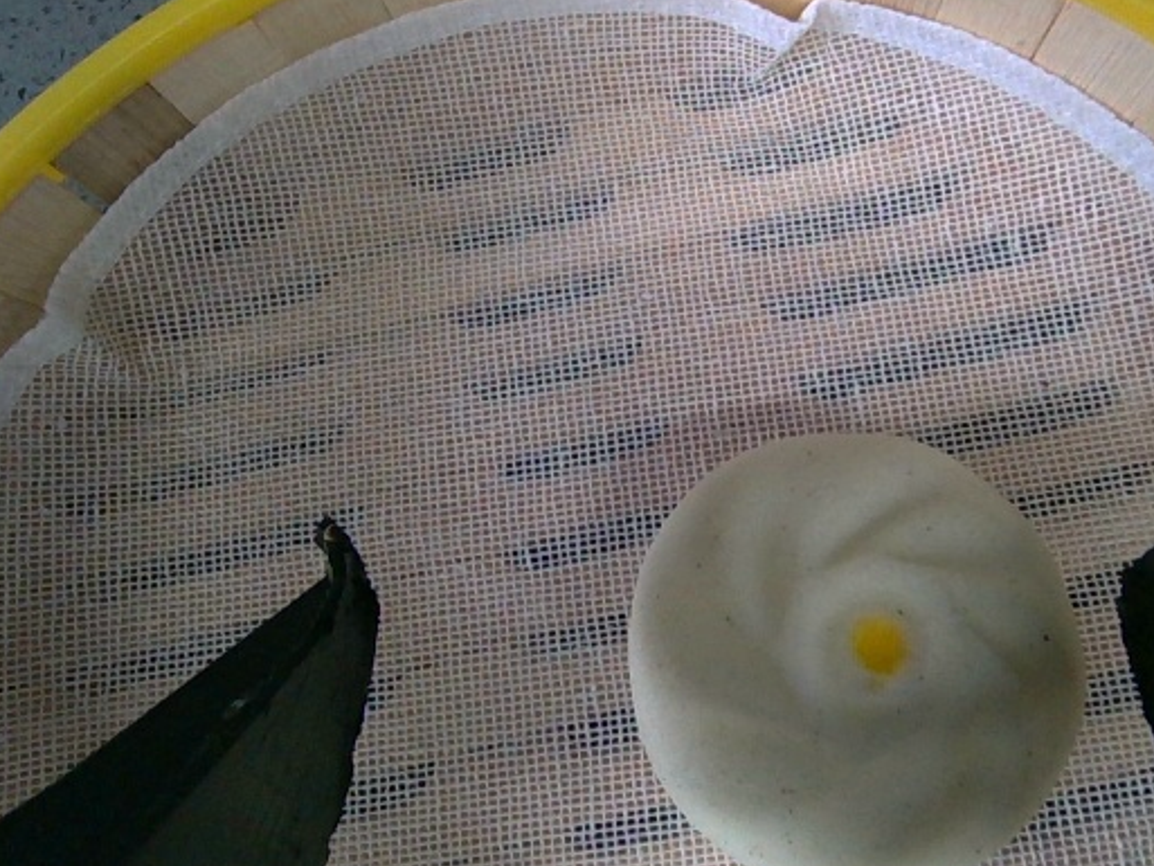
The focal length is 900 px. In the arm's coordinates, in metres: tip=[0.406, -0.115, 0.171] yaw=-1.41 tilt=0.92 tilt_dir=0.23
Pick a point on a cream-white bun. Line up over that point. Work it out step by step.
Cream-white bun: at (860, 664)
Where the gripper would land: (737, 594)
Gap right in the image ~ 0.013 m
Gap up in the image ~ -0.008 m
Image right, in the arm's axes = (cos(yaw), sin(yaw)) = (cos(-1.41), sin(-1.41)) = (0.160, -0.987)
Image up, in the arm's axes = (-sin(yaw), cos(yaw)) = (0.987, 0.160)
Move = gap right * image right + gap up * image up = 0.013 * (0.160, -0.987) + (-0.008) * (0.987, 0.160) = (-0.006, -0.014) m
Goal = tip + move = (0.406, -0.115) + (-0.006, -0.014) = (0.400, -0.129) m
Length of the move = sqrt((-0.006)**2 + (-0.014)**2) = 0.015 m
Already lined up (within 0.02 m)? 0.015 < 0.02, so yes
